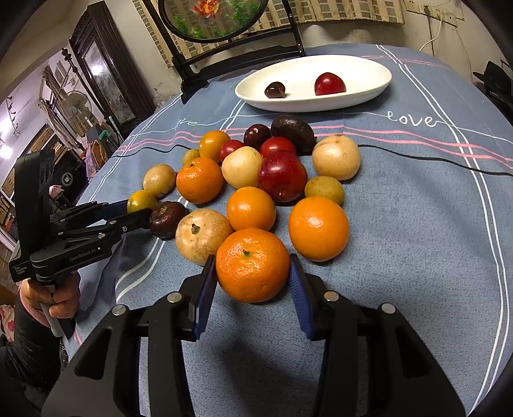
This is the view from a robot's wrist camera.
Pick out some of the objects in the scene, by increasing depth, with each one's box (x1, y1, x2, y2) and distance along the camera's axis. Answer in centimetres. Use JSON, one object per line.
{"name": "orange fruit", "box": [216, 228, 290, 303], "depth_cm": 9.7}
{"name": "orange fruit", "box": [289, 196, 349, 262], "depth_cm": 10.0}
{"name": "beige round fruit", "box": [304, 176, 345, 205], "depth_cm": 12.6}
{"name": "orange fruit", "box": [227, 186, 276, 231], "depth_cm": 12.8}
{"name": "beige round fruit", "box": [175, 209, 233, 265], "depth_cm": 13.2}
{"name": "beige round fruit", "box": [312, 135, 361, 181], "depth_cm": 13.5}
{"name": "beige round fruit", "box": [222, 146, 263, 189], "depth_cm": 16.0}
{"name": "dark purple fruit", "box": [150, 201, 189, 240], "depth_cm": 16.5}
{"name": "red tomato", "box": [260, 136, 297, 158], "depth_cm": 16.8}
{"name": "orange fruit", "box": [176, 157, 224, 204], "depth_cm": 16.8}
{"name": "red tomato", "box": [315, 72, 347, 96], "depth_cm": 18.8}
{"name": "red tomato", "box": [220, 140, 244, 162], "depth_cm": 19.1}
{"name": "dark purple fruit", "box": [243, 124, 271, 152], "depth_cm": 19.3}
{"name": "orange fruit", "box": [199, 130, 231, 164], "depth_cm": 20.5}
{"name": "beige round fruit", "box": [143, 164, 176, 199], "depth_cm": 21.0}
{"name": "beige round fruit", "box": [182, 149, 200, 166], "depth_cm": 21.8}
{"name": "white oval plate", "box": [235, 55, 392, 112], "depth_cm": 23.0}
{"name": "dark purple fruit", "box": [265, 81, 285, 98], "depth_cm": 24.6}

